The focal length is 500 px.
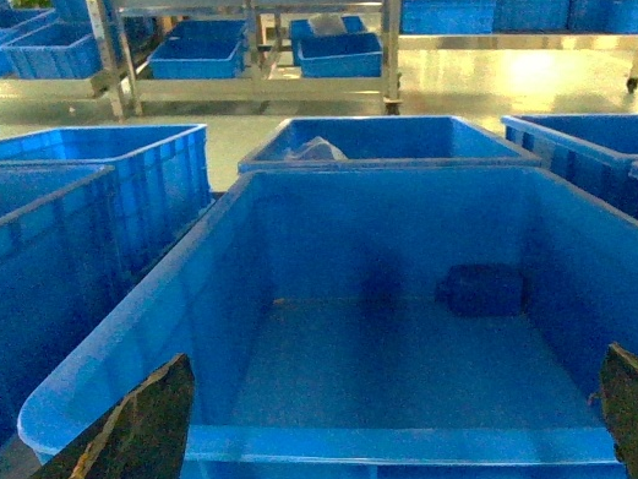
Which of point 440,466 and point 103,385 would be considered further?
point 103,385

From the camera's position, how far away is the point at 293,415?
40.7cm

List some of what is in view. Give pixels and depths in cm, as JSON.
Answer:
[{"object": "blue bin", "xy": [131, 350], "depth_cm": 22.9}]

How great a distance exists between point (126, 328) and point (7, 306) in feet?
0.764

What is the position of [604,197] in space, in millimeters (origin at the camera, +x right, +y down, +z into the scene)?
(347, -51, 584)

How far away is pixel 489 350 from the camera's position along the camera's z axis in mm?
471

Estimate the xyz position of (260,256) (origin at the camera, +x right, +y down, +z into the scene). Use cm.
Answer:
(-6.1, 1.9, 52.3)

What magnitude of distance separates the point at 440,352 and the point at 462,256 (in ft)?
0.419

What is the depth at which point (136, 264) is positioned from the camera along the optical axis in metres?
0.687

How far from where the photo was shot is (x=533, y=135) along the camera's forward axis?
0.809m

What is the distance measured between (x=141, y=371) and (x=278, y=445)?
111 mm

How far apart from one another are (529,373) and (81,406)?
378 millimetres

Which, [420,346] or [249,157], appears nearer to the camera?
[420,346]

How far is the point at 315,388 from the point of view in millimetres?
438

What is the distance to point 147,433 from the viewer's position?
84 millimetres

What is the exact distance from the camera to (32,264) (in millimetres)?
434

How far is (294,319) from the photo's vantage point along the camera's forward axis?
54.6cm

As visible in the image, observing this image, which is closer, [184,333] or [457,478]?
[457,478]
